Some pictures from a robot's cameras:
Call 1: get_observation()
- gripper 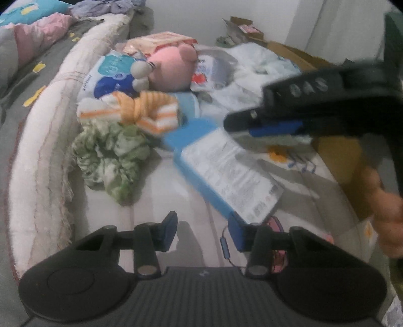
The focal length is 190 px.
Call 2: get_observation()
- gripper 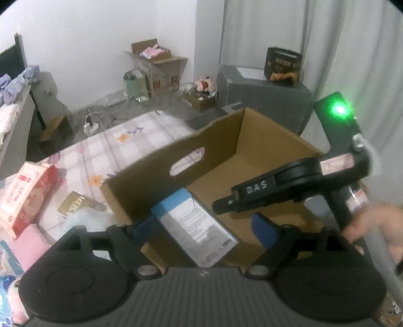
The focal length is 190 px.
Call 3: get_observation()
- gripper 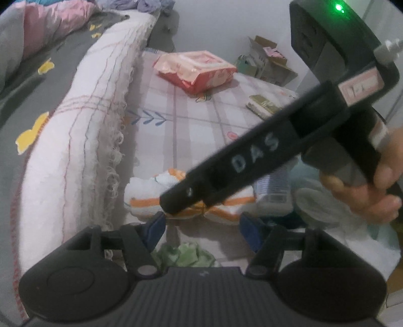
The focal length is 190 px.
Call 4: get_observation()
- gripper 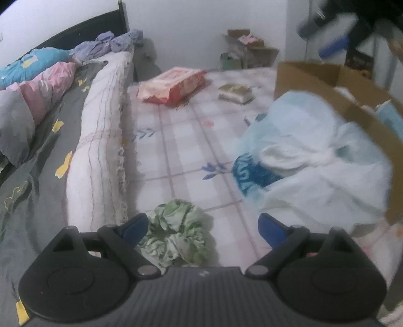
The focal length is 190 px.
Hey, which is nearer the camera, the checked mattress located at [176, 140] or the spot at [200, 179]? the spot at [200, 179]
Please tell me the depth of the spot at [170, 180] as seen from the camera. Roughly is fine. 28 cm
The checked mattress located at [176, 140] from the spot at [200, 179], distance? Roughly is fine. 11 cm
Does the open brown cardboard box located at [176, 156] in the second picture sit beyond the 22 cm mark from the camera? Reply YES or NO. YES
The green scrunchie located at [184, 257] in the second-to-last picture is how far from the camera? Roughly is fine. 13 cm
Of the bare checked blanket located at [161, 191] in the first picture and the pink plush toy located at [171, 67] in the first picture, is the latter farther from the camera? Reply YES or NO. YES
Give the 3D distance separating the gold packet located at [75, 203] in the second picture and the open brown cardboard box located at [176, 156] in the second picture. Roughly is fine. 21 cm
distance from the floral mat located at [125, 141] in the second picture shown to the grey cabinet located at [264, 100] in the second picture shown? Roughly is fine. 79 cm
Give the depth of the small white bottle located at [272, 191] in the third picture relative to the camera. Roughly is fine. 19 cm
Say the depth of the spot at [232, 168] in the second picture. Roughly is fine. 38 cm
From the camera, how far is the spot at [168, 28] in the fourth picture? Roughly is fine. 140 cm
